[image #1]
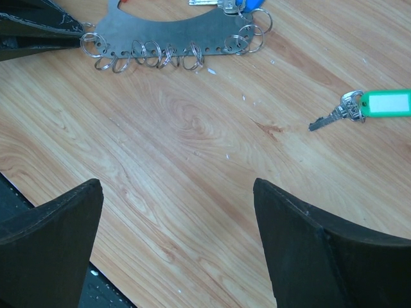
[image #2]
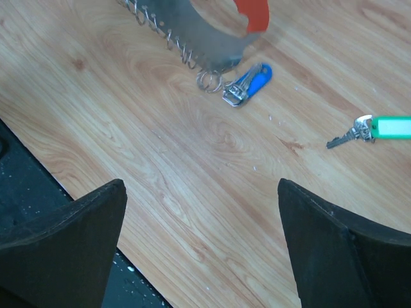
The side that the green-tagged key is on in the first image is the right.
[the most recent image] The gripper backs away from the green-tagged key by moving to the left.
